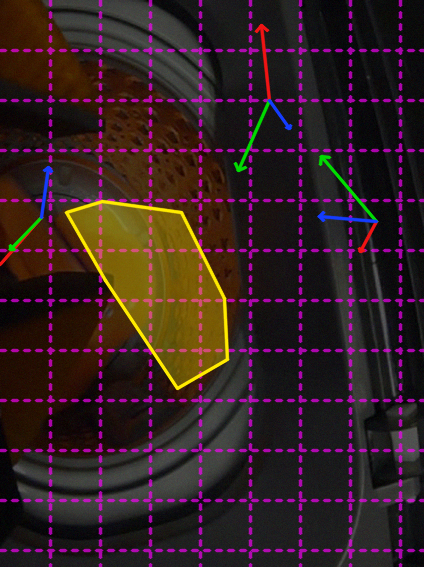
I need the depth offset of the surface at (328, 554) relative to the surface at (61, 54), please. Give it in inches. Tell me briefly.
It's 1.2 inches deeper.
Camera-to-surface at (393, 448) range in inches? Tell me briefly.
6.1 inches or so.
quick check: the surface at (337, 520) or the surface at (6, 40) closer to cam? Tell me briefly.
Should be the surface at (6, 40).
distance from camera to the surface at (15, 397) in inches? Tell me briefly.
Approximately 3.8 inches.
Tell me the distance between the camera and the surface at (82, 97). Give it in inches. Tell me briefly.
The surface at (82, 97) sits about 4.9 inches away.
